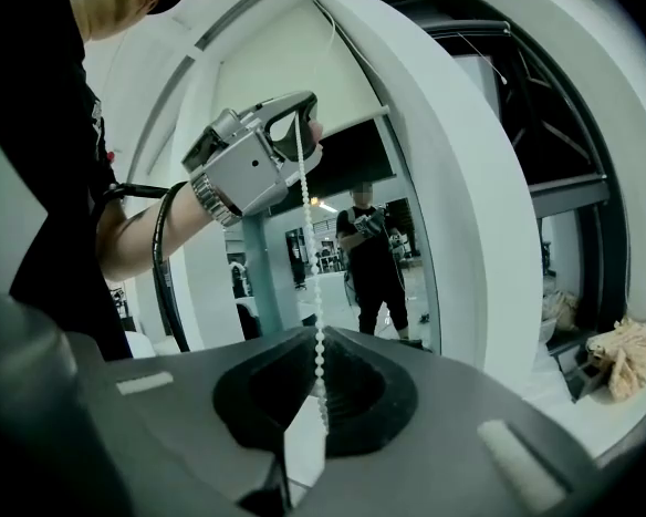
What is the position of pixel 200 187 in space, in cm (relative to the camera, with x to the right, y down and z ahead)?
(-13.5, -7.6, 15.0)

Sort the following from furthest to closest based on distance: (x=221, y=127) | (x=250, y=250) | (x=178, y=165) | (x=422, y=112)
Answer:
(x=250, y=250), (x=178, y=165), (x=422, y=112), (x=221, y=127)

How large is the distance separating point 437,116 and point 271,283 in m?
0.929

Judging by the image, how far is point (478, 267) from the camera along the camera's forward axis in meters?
0.165

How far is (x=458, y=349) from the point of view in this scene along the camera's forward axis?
0.892 feet

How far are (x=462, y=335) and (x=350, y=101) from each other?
1.913ft

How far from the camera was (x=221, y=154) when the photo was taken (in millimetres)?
118

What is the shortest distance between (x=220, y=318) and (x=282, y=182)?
65.7 cm

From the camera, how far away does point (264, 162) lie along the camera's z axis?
0.137 m

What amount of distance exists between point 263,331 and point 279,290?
277 mm

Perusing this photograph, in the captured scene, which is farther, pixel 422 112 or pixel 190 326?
pixel 190 326

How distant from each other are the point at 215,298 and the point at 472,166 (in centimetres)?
80.4

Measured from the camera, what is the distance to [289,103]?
15.9cm

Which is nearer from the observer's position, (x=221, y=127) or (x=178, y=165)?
(x=221, y=127)

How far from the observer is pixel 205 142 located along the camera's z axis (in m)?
0.149

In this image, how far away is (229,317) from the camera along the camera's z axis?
632 mm

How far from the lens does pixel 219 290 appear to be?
2.028 ft

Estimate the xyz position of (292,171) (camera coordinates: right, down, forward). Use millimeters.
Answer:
(-34, -96, 168)

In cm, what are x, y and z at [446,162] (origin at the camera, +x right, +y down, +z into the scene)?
(17.4, -13.3, 18.0)

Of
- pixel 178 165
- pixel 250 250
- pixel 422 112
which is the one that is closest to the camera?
pixel 422 112

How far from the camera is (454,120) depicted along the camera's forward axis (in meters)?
0.141

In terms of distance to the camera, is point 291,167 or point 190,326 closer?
point 291,167

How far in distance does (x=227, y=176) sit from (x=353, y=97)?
413mm
